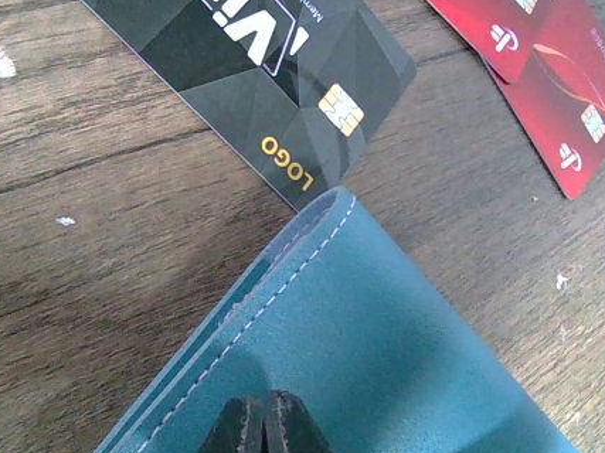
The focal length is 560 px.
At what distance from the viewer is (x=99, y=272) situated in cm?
10.4

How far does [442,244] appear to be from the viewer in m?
0.15

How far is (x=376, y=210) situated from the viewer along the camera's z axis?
0.452 feet

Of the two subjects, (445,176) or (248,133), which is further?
(445,176)

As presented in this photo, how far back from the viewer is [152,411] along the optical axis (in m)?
0.09

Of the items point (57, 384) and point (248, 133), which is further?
point (248, 133)

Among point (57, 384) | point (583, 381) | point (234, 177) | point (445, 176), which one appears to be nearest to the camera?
point (57, 384)

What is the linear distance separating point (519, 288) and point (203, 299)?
0.309 feet

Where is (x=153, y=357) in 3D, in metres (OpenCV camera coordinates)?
(-0.029, 0.026, 0.108)

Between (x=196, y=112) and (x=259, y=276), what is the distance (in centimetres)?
3.7

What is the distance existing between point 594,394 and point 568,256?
0.140 ft

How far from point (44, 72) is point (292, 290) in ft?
0.20

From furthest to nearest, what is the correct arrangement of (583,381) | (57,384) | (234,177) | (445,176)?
(583,381) > (445,176) > (234,177) > (57,384)

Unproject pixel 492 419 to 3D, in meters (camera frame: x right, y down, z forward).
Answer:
(0.041, 0.042, 0.124)

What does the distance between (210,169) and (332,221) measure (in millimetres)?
28

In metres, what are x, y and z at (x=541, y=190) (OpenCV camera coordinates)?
(0.070, -0.011, 0.169)

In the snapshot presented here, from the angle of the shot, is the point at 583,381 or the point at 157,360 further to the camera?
the point at 583,381

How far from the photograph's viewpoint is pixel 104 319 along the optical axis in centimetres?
10.3

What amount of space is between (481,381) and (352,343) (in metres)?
0.03

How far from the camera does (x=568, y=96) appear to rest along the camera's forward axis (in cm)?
17.8

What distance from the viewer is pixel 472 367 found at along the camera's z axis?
0.12 metres

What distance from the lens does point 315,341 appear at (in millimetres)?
106

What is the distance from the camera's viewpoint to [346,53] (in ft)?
0.45
